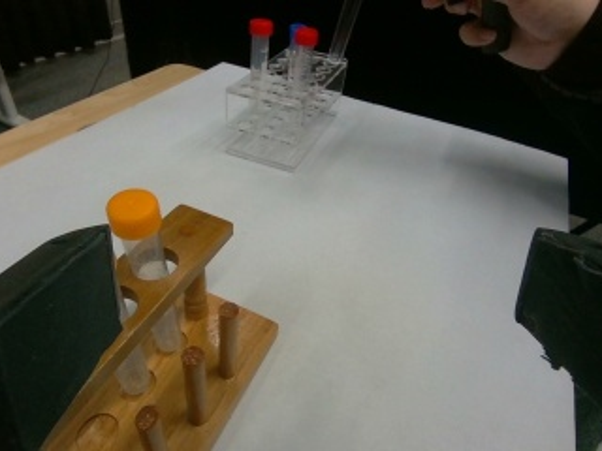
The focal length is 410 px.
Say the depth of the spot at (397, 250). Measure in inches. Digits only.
13.7
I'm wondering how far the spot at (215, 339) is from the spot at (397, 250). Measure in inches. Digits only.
6.9
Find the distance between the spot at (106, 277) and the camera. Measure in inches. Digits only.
3.2
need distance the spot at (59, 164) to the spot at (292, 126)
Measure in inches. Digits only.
9.3
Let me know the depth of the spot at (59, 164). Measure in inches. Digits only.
15.4
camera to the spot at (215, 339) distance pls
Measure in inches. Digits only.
9.7
